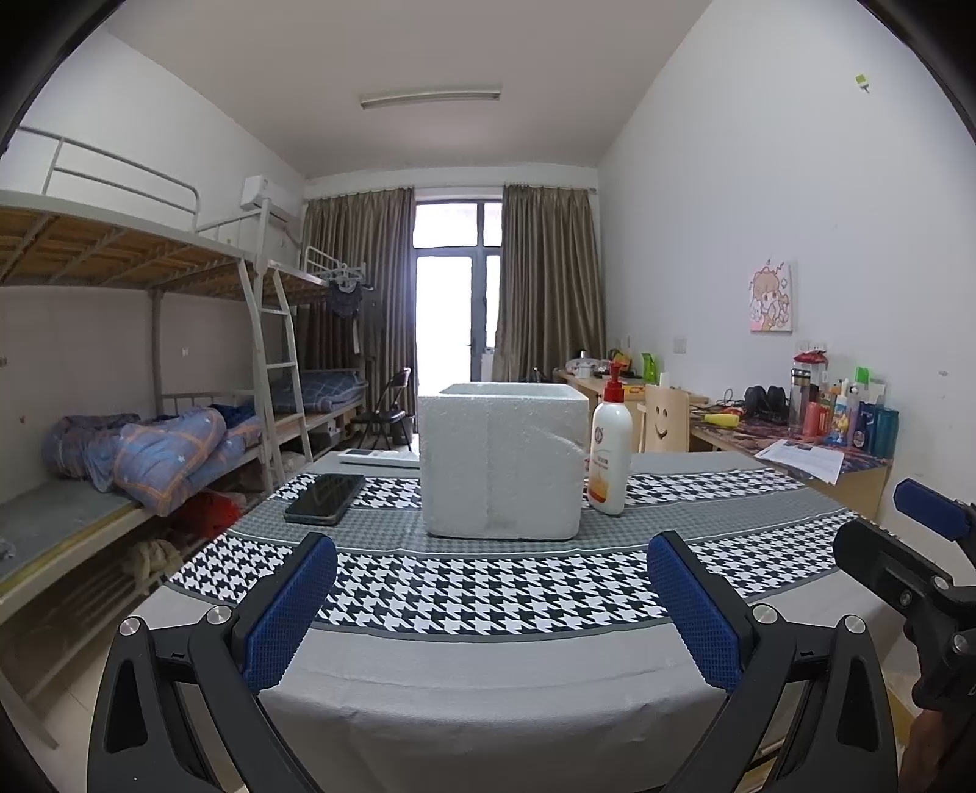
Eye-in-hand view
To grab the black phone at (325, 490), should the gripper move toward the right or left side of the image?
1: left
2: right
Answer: 1
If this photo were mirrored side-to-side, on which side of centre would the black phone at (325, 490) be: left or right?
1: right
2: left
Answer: 1
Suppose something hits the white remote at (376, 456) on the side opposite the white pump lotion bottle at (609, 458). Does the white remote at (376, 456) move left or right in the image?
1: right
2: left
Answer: 1
